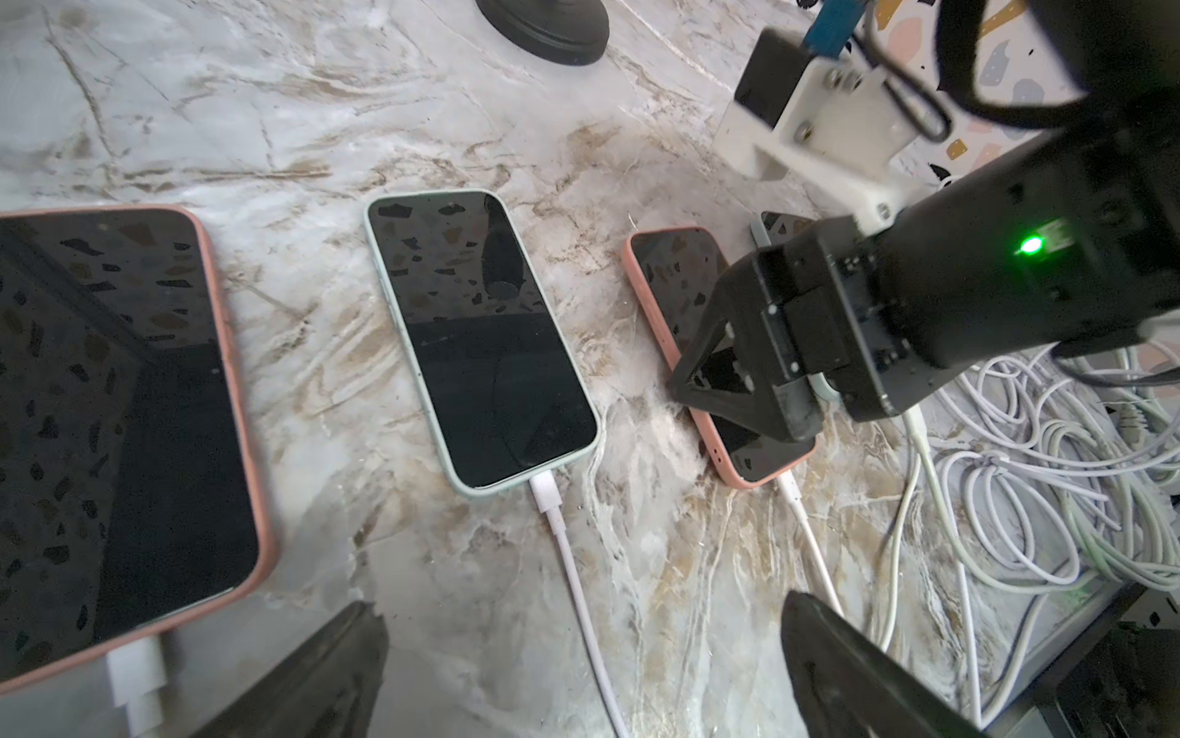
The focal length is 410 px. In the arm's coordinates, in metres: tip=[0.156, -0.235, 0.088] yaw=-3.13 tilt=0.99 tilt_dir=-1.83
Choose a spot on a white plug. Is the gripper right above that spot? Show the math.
White plug: pixel (137, 671)
Going straight down, the gripper lands at: (506, 614)
Error right in the picture ≈ -0.108 m
Error up in the picture ≈ -0.013 m
Picture right, in the arm's axes = (cos(yaw), sin(yaw)) = (cos(-3.13), sin(-3.13)) = (-1.000, -0.012)
Picture up, in the arm's axes = (-sin(yaw), cos(yaw)) = (0.012, -1.000)
Move = error right × picture right + error up × picture up = -0.108 × (-1.000, -0.012) + (-0.013) × (0.012, -1.000) = (0.108, 0.014) m
New position = tip + move = (0.156, -0.235) + (0.108, 0.014) = (0.264, -0.221) m
Length of the move = √(0.108² + 0.014²) = 0.109 m
Lined up (within 0.02 m)? 0.109 ≥ 0.02, so no
